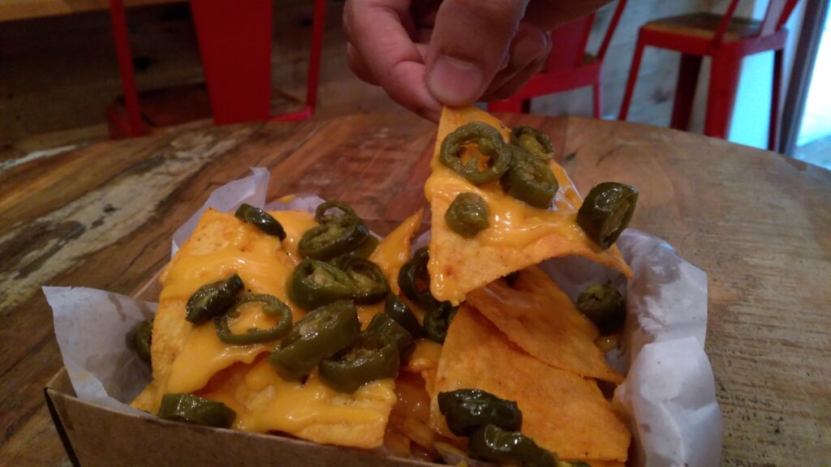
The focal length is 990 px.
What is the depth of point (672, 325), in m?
0.28
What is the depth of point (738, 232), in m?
0.40
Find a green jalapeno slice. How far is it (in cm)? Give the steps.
Position in the image: (316, 339)
Opposite edges: (276, 370), (354, 309)
Apparent span = sqrt((354 - 276)^2 + (370 - 309)^2) = 99 px
True span: about 2.7 cm
Distance from the camera = focal length * true span / apparent span = 990 * 2.7 / 99 = 27.0 cm
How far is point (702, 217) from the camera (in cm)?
41.8
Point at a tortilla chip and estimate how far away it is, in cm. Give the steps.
Position in the image: (506, 227)
Opposite edges: (424, 192), (630, 272)
Apparent span = sqrt((630 - 424)^2 + (272 - 192)^2) = 221 px
True span: about 6.3 cm
Distance from the camera = focal length * true span / apparent span = 990 * 6.3 / 221 = 28.2 cm
